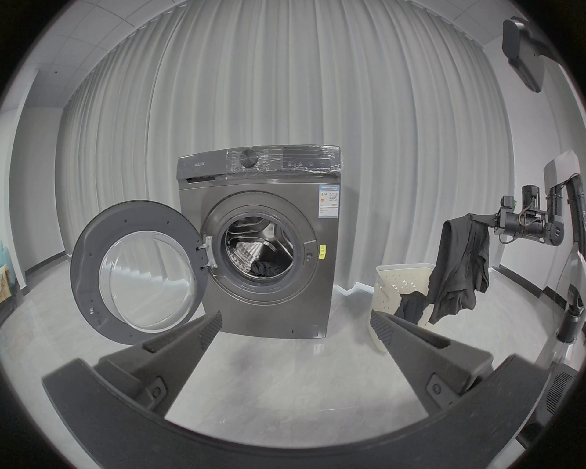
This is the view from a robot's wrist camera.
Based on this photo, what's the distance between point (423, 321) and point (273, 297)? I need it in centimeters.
about 61.6 cm
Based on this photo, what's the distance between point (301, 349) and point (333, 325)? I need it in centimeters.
about 23.2 cm
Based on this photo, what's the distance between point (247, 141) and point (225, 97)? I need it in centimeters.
about 33.0 cm
